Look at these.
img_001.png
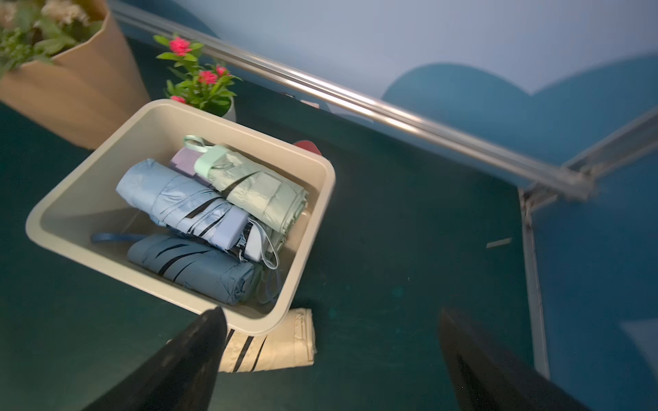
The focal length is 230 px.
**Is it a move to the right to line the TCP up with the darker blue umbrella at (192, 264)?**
No

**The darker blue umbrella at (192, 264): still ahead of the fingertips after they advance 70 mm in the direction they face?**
Yes

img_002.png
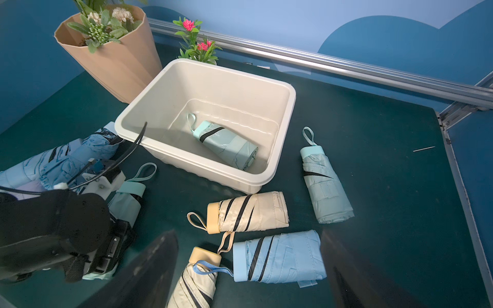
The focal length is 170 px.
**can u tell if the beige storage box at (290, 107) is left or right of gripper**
Right

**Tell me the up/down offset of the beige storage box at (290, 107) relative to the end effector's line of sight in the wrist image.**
Up by 3 mm

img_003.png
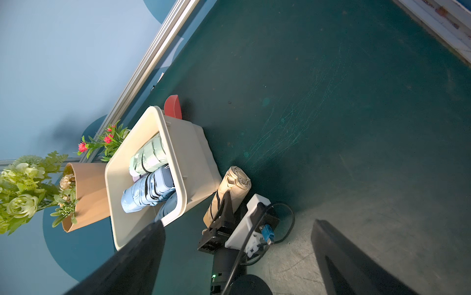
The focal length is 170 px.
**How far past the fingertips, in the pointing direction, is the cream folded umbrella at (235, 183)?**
208 mm

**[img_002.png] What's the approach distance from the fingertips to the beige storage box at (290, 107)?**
276 mm

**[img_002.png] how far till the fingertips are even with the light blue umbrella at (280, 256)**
132 mm

